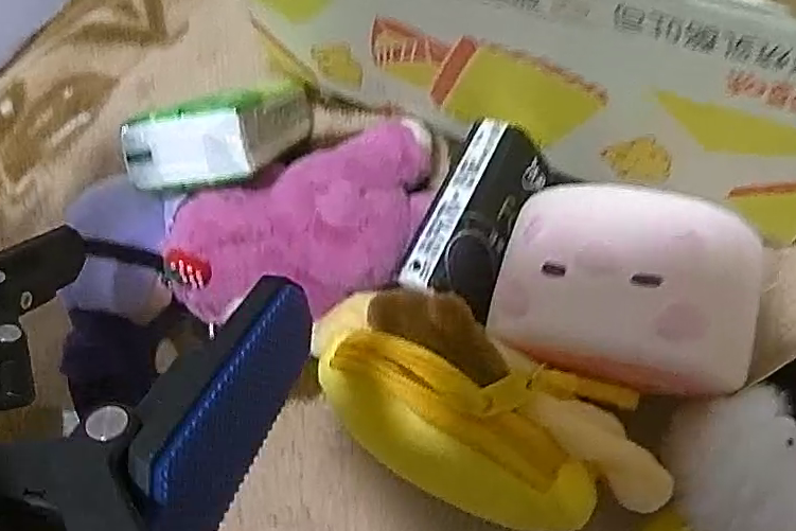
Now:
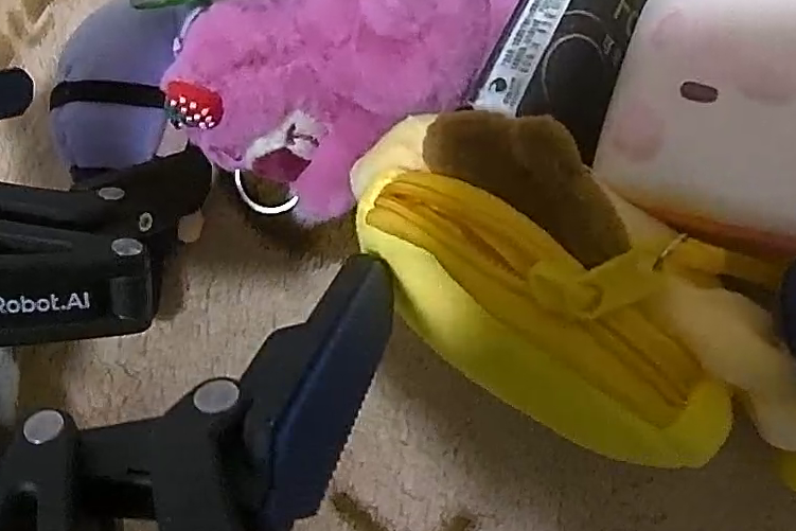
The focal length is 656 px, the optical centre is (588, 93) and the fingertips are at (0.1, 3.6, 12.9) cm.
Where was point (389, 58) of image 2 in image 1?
[337, 244]
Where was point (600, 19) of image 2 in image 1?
[487, 219]
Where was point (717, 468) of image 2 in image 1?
out of view
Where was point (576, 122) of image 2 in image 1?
[472, 295]
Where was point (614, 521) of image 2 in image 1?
out of view
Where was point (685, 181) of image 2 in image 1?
[547, 330]
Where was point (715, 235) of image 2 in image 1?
[570, 366]
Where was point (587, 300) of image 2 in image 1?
[482, 405]
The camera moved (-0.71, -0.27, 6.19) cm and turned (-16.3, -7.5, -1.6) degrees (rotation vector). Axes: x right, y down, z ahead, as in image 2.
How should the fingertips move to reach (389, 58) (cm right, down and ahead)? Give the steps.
Same point in image 1: (337, 244)
Lens distortion: too large to triangulate
Estimated depth ≈ 15.6 cm
Right of the camera ≈ -4.9 cm
Down from the camera ≈ -0.8 cm
From the fingertips = (right, down, depth) − fingertips = (-4.9, -0.8, 15.6) − (0.1, 3.6, 12.9) = (-5.0, -4.4, 2.7) cm
Is that point where the fingertips would close? no
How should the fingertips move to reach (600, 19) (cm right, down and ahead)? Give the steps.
Same point in image 1: (487, 219)
Lens distortion: too large to triangulate
Estimated depth ≈ 14.9 cm
Right of the camera = (x − centre x) × depth / focal length = (600 − 588) × 14.9 / 656 = 0.3 cm
Down from the camera = (y − centre y) × depth / focal length = (19 − 93) × 14.9 / 656 = -1.7 cm
From the fingertips = (right, down, depth) − fingertips = (0.3, -1.7, 14.9) − (0.1, 3.6, 12.9) = (0.2, -5.3, 2.0) cm
Is that point where the fingertips would close? no
